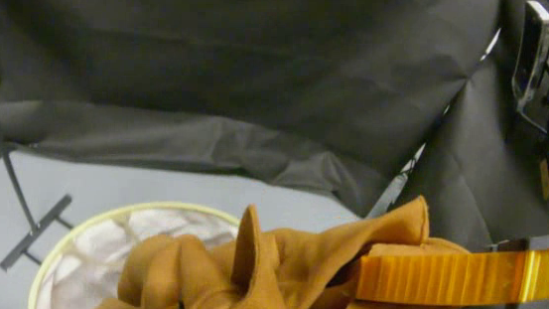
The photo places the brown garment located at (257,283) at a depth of 12.3 cm.
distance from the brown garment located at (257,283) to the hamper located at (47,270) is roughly 35.0 cm
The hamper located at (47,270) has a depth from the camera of 30.4 cm.
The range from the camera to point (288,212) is 102.6 cm.
